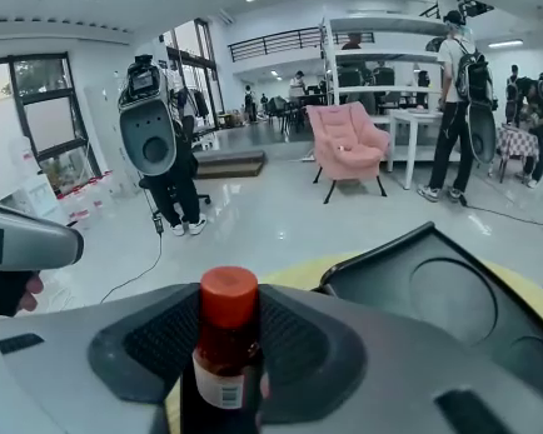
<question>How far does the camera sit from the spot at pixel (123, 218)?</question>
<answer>191.5 centimeters</answer>
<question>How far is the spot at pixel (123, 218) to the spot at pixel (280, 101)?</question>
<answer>367.7 centimeters</answer>
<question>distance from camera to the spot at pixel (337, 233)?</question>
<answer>143.8 centimeters</answer>
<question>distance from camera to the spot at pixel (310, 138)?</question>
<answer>307.3 centimeters</answer>
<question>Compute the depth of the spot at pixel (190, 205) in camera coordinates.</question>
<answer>141.6 centimeters</answer>
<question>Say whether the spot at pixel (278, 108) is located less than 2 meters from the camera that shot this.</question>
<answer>nope</answer>
